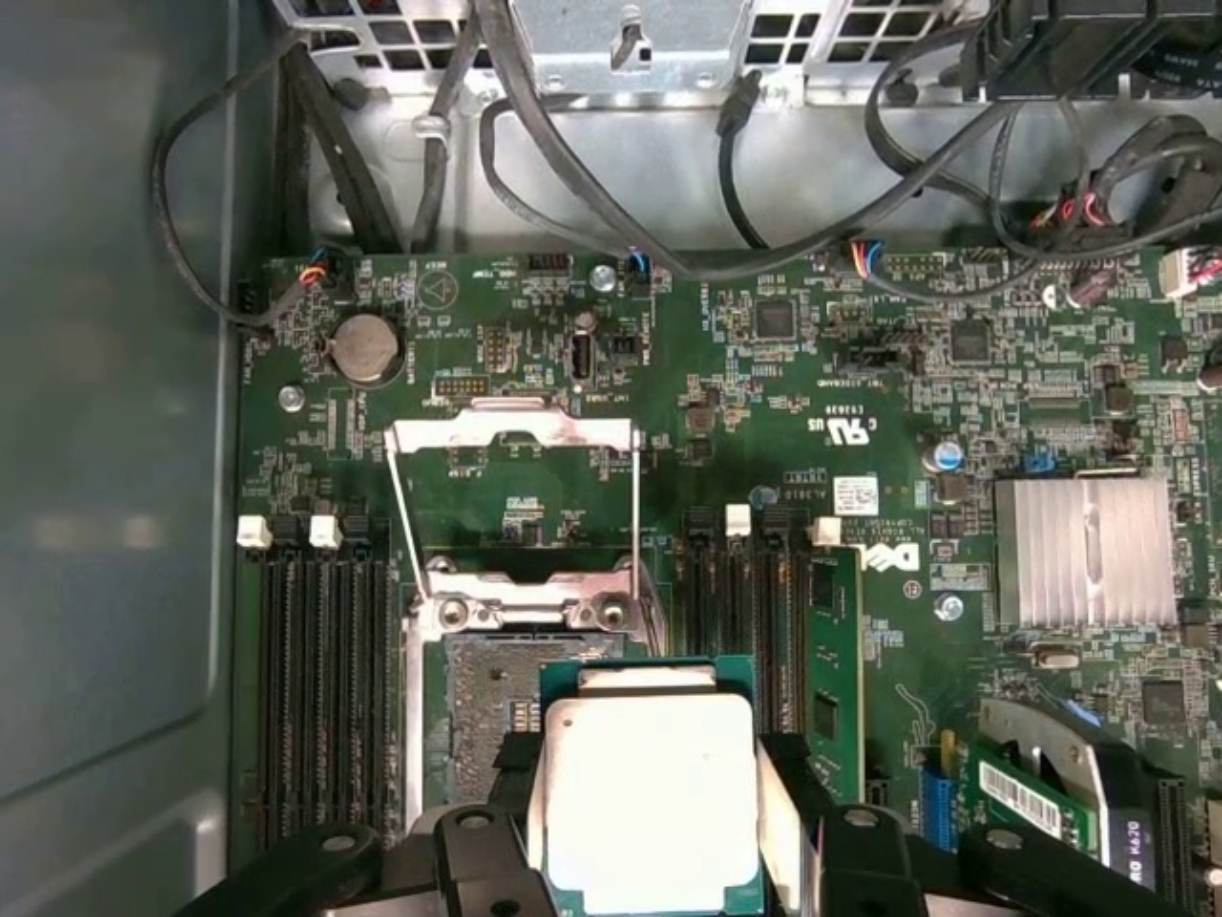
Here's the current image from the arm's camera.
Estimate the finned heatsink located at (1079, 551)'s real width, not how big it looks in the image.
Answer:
Best guess: 4.6 centimeters.
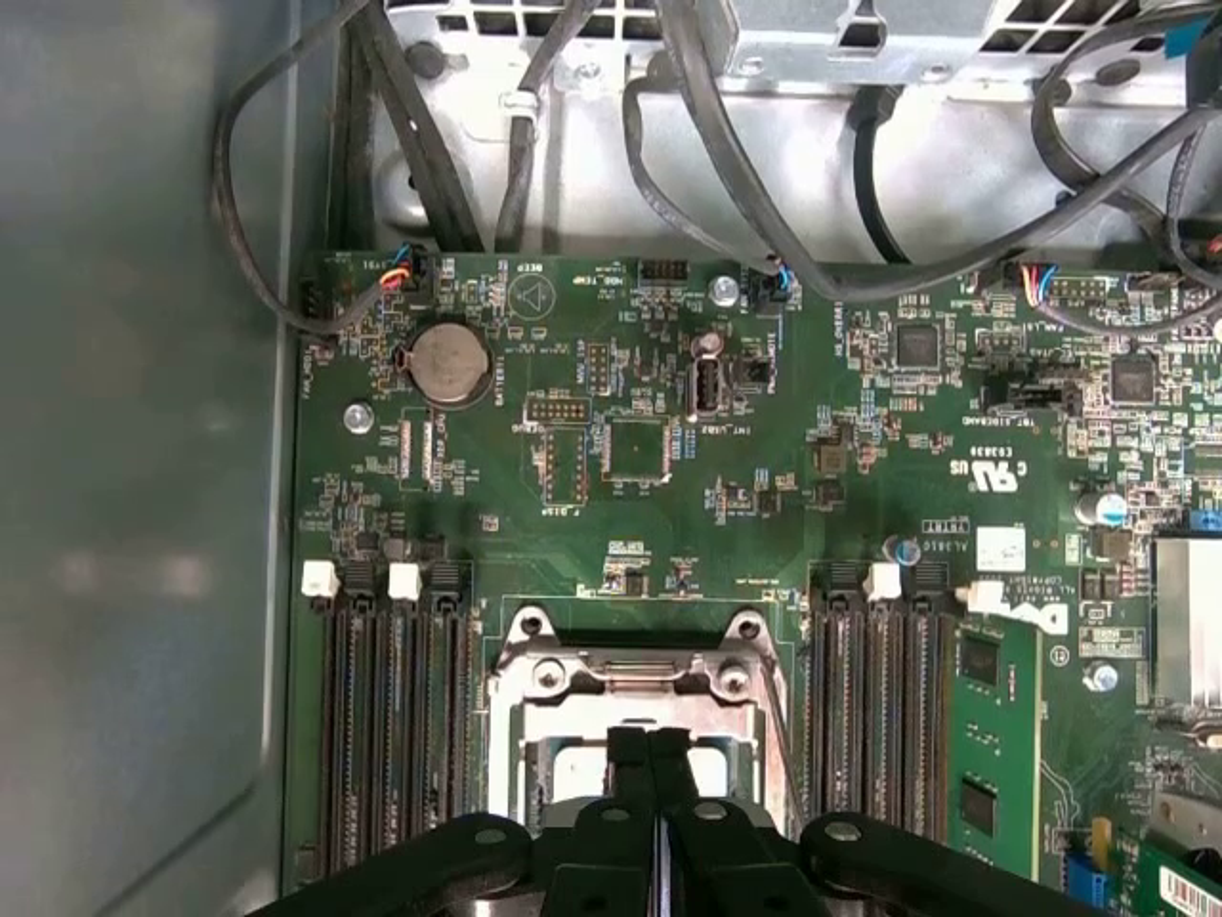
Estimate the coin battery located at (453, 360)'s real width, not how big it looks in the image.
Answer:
Best guess: 2.0 centimeters.
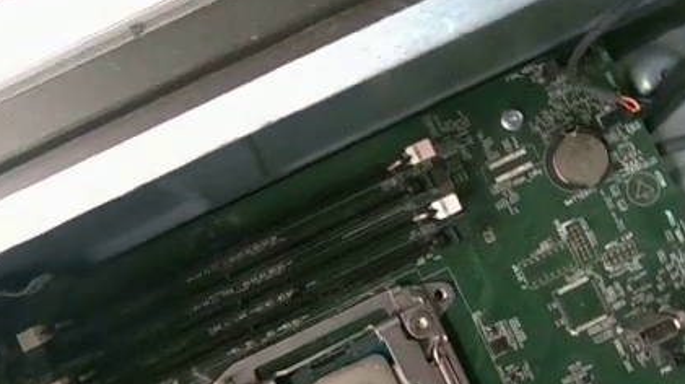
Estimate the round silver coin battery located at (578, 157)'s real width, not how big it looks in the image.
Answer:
Best guess: 2.2 centimeters.
